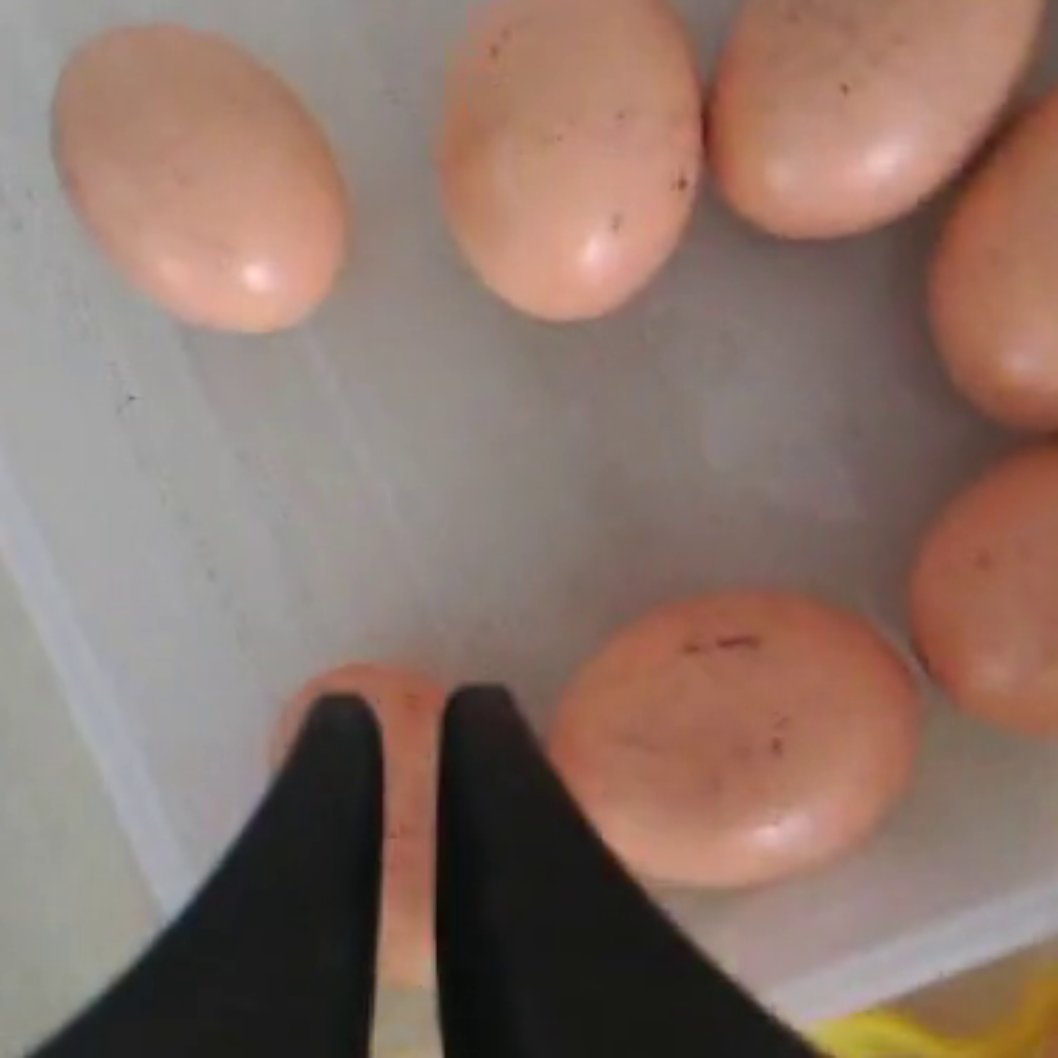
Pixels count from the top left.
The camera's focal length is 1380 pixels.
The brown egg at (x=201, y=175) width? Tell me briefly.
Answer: My estimate is 1.6 in.
